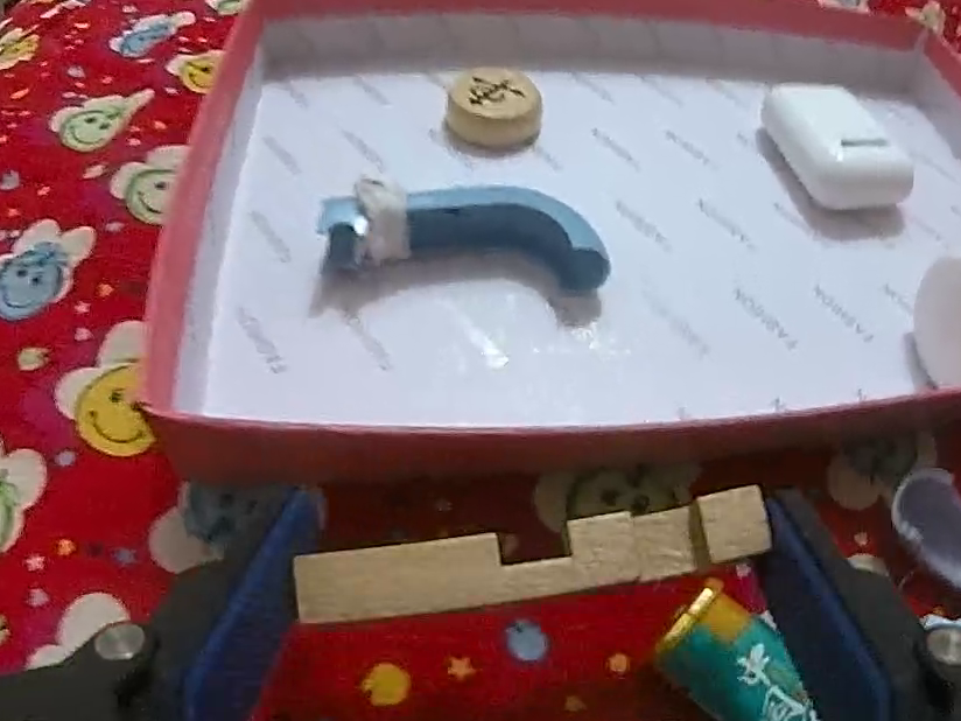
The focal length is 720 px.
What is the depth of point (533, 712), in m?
0.128
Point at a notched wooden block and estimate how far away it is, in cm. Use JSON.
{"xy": [425, 580], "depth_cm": 10.3}
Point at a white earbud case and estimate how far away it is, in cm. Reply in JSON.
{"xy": [835, 148], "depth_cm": 20.9}
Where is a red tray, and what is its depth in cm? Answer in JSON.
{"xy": [443, 434], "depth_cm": 12.6}
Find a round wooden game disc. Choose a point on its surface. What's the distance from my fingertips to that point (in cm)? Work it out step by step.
Where the fingertips would meet: pixel (527, 496), depth ≈ 13.1 cm
Round wooden game disc: pixel (491, 106), depth ≈ 21.7 cm
Forward = object depth - fingertip depth = 21.7 - 13.1 = 8.6 cm
Right of the fingertips ≈ -1.2 cm
Down from the fingertips ≈ -9.8 cm
Straight-line distance = √(forward² + right² + down²) = √(8.6² + (-1.2)² + (-9.8)²) = 13.1 cm
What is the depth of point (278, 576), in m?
0.097
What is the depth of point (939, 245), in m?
0.220
